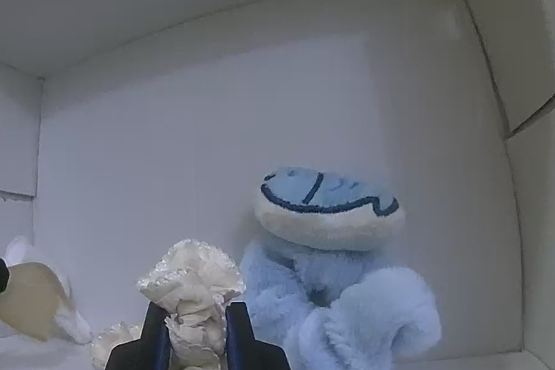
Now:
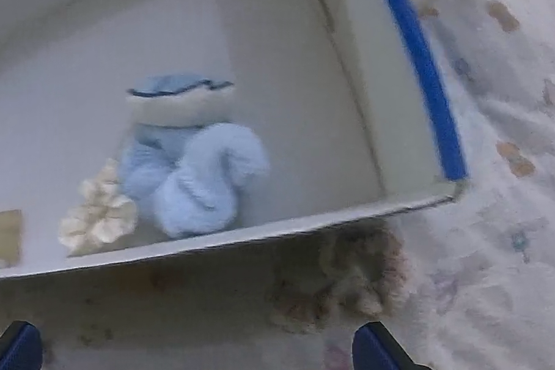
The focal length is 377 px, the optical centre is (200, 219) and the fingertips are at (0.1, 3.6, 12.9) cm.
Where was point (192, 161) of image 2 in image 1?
[351, 321]
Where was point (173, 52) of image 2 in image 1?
[308, 120]
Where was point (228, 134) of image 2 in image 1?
[409, 299]
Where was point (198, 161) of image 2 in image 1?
[363, 326]
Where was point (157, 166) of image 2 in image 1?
[287, 291]
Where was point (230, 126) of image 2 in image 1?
[401, 275]
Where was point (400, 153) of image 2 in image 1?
out of view
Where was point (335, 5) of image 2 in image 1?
[527, 112]
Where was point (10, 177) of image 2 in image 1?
[79, 235]
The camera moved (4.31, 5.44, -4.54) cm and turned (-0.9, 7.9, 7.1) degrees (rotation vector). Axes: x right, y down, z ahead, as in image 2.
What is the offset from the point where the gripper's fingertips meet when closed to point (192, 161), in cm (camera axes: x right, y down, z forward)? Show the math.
In image 1: (351, 321)
Lens distortion: large, but it mostly cancels out here
Without the rotation = (351, 321) rotated by (0.9, -7.9, -7.1) degrees = (303, 295)
Shift in y = 295 - 161 = 134 px
Pixels from centre = 295 - 219 = 76 px
Depth = (focal length × move down - pixels from centre × move ahead) / shift = (377 × 5.44 - 76 × (-4.54)) / 134 = (2050.88 - (-345.04)) / 134 = 2395.92 / 134 = 17.9 cm
Right of the camera = (x - centre x) × depth / focal length = (192 - 200) × 17.9 / 377 = -0.4 cm
Down from the camera = (y - centre y) × depth / focal length = (161 - 219) × 17.9 / 377 = -2.8 cm
Offset = (right, down, depth) - fingertips = (-0.4, -2.8, 17.9) - (0.1, 3.6, 12.9) = (-0.5, -6.4, 5.0) cm
Between the fingers? no
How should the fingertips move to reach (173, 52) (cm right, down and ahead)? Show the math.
In image 1: (308, 120)
Lens distortion: too large to triangulate
Depth ≈ 23.6 cm
Right of the camera ≈ -1.8 cm
Down from the camera ≈ -11.2 cm
Offset = (right, down, depth) - fingertips = (-1.8, -11.2, 23.6) - (0.1, 3.6, 12.9) = (-1.9, -14.8, 10.7) cm
Between the fingers? no
